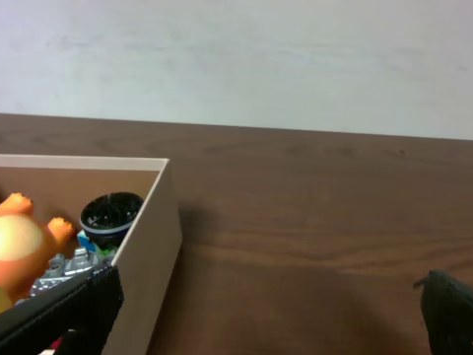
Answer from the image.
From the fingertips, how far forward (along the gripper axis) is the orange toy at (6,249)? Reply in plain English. Along the gripper's pointing direction, the orange toy at (6,249) lies ahead of the fingertips by 4.8 inches.
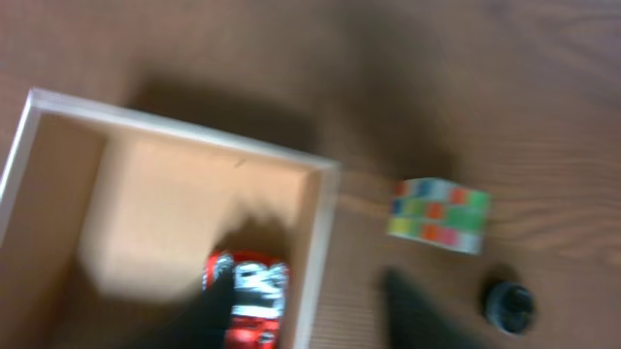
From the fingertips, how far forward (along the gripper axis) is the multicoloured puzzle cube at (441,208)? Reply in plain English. Along the gripper's pointing direction, the multicoloured puzzle cube at (441,208) lies ahead of the fingertips by 6.7 inches.
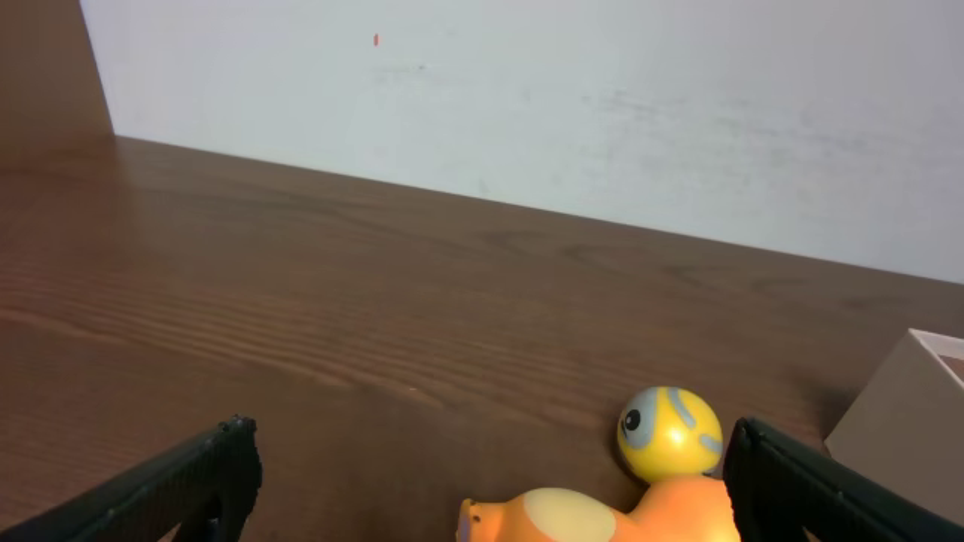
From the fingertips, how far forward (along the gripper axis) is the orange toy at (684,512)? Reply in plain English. Along the gripper's pointing direction, the orange toy at (684,512) lies ahead of the fingertips by 2.9 inches.
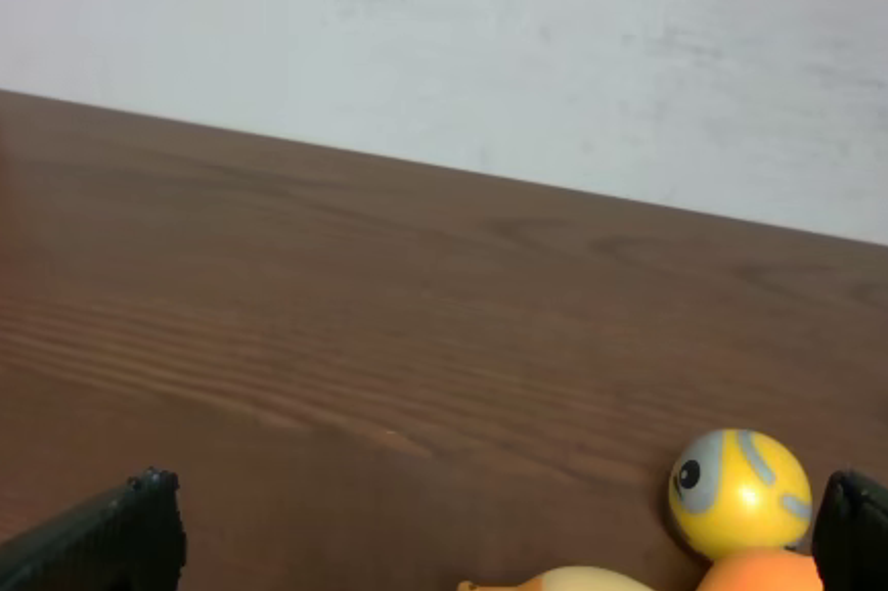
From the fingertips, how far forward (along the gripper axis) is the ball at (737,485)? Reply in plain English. Along the gripper's pointing direction, the ball at (737,485) lies ahead of the fingertips by 5.1 inches.
